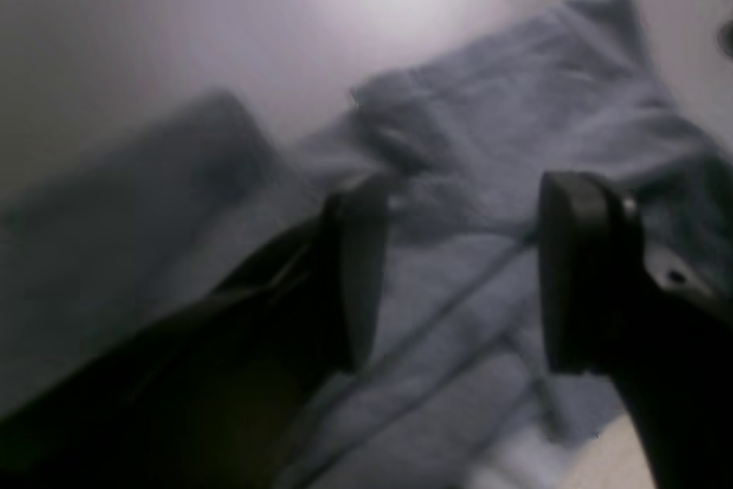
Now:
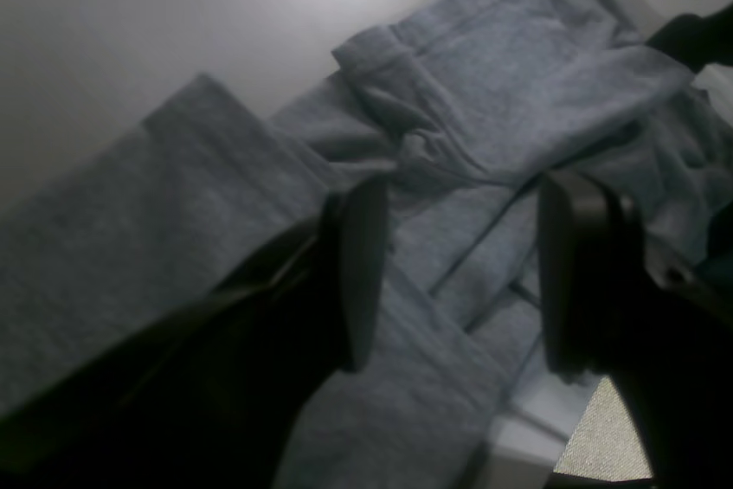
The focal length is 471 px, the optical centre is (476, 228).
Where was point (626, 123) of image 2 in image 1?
[642, 185]
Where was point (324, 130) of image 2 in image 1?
[332, 166]
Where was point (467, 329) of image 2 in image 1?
[454, 374]
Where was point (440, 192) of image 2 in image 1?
[440, 236]
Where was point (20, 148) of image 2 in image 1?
[45, 161]
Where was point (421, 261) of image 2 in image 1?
[415, 303]
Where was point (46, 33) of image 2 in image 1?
[87, 56]
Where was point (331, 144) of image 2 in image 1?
[338, 179]
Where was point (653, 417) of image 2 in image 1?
on the gripper
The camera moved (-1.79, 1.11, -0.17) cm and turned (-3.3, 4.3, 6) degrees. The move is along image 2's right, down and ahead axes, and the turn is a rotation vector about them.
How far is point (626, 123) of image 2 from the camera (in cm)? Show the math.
Same point in image 1: (642, 185)
Lens distortion: small
Corrected for the turn = (642, 185) rotated by (3.3, -4.3, -6) degrees = (598, 144)
Shift in x = 598 - 626 = -28 px
Pixels from centre = 598 - 476 = 122 px
Depth = (focal length × move right - pixels from centre × move ahead) / shift = (471 × (-1.79) - 122 × (-0.17)) / (-28) = (-843.09 - (-20.74)) / (-28) = -822.35 / (-28) = 29.4 cm
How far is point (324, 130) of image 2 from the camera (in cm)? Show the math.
Same point in image 1: (332, 166)
Lens distortion: small
Corrected for the turn = (332, 166) rotated by (3.3, -4.3, -6) degrees = (284, 154)
Shift in x = 284 - 324 = -40 px
Pixels from centre = 284 - 476 = -192 px
Depth = (focal length × move right - pixels from centre × move ahead) / shift = (471 × (-1.79) - (-192) × (-0.17)) / (-40) = (-843.09 - 32.64) / (-40) = -875.73 / (-40) = 21.9 cm
